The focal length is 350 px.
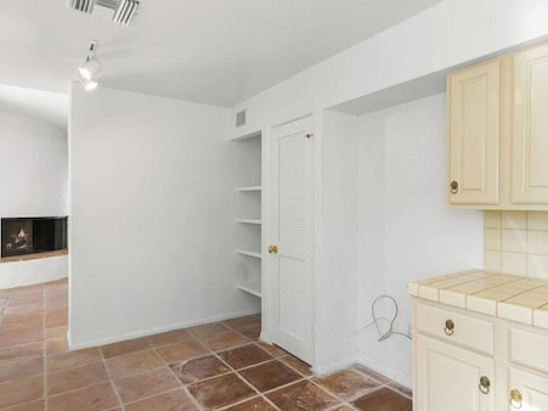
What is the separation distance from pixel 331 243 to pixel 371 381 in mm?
1046

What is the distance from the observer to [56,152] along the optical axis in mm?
6437

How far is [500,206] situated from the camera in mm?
1680

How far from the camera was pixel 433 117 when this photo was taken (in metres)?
2.32

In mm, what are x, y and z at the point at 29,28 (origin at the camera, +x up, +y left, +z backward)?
(1103, 1522, -2240)

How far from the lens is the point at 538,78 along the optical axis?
1.54 metres

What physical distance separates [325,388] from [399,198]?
1.47 m

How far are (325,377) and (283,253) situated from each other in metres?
1.05

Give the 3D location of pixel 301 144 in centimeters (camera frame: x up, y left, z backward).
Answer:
(51, -24, -293)

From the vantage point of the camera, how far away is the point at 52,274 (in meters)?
6.08

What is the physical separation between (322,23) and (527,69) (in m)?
1.14

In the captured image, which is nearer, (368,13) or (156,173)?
(368,13)

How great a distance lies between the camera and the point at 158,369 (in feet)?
9.33

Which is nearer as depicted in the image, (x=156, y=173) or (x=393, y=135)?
(x=393, y=135)

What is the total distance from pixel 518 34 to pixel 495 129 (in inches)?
16.6

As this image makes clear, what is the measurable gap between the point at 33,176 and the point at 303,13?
19.7 feet

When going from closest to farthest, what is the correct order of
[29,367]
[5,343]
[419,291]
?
[419,291]
[29,367]
[5,343]

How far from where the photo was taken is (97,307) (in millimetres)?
3360

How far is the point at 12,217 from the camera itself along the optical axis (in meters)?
5.94

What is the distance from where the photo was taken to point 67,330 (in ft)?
12.2

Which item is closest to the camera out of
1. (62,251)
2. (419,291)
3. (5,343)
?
(419,291)

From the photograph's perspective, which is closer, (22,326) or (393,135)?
(393,135)

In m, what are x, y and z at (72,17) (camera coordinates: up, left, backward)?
(1.11, 1.19, -2.11)
